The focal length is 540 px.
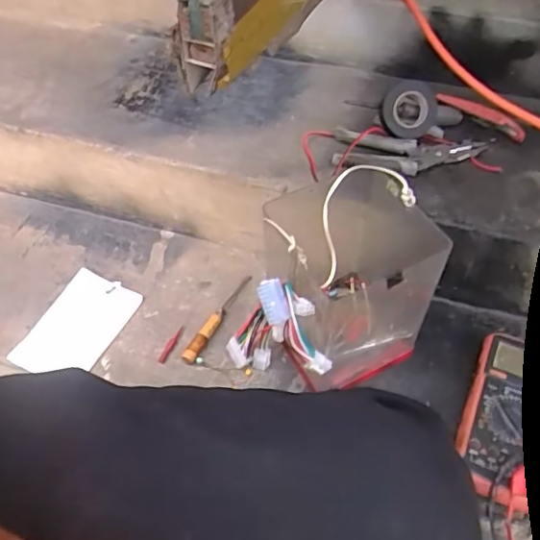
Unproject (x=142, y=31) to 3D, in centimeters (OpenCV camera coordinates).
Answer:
(-19.6, -36.7, 83.6)

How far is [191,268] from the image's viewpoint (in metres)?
0.73

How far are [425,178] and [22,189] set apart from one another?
1.899 ft

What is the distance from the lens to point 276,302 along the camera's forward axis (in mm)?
481

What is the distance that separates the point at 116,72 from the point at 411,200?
1.634 ft

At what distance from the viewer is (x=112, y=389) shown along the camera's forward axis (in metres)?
0.30

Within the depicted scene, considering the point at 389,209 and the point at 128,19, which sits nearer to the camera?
the point at 389,209

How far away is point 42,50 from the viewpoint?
0.80 meters

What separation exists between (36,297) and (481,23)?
66.1 cm

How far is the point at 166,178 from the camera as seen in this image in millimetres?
694

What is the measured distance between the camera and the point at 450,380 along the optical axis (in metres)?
0.62

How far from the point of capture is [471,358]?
64.0cm

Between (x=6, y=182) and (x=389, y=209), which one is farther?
(x=6, y=182)

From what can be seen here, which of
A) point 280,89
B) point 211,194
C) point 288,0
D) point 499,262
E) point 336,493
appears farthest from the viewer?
point 280,89

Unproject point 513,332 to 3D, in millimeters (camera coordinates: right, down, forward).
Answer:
(294, 76, 655)

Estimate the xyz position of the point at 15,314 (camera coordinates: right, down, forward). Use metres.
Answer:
(-0.322, 0.057, 0.688)

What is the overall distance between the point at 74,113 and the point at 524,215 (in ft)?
1.91

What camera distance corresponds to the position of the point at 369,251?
672mm

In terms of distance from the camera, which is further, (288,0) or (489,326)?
(489,326)

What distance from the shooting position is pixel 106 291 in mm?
718

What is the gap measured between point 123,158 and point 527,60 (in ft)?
1.73

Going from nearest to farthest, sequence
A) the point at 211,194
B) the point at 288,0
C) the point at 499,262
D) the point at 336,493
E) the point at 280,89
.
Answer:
the point at 336,493 → the point at 288,0 → the point at 499,262 → the point at 211,194 → the point at 280,89

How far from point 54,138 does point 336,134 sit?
36.5 cm
